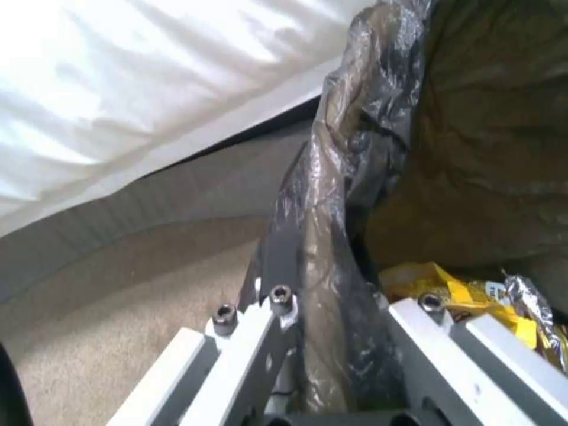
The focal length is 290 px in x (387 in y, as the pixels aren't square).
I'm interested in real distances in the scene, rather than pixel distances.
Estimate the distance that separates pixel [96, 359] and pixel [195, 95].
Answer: 47.4 cm
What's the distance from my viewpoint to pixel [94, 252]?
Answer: 71.4 cm
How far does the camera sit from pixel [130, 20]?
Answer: 31.0 cm
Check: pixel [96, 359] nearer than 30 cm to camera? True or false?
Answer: false
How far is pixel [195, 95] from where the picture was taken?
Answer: 36.8 cm
